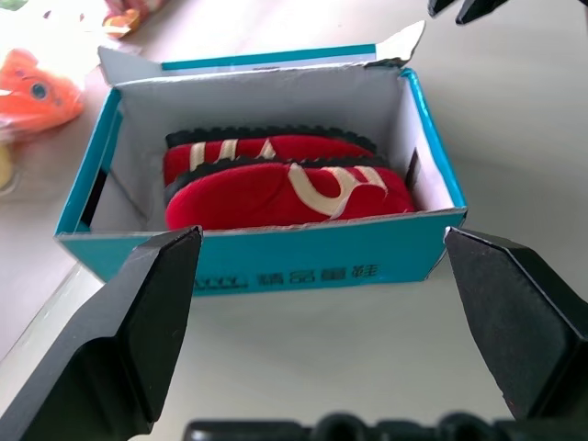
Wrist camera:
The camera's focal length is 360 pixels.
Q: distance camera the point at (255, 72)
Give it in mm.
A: 240
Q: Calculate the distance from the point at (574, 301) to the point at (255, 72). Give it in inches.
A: 8.8
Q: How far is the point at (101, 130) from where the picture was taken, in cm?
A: 22.1
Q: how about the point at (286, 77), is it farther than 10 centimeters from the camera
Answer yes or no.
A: Yes.
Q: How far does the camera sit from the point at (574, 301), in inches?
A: 2.5
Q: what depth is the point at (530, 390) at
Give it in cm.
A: 6.7
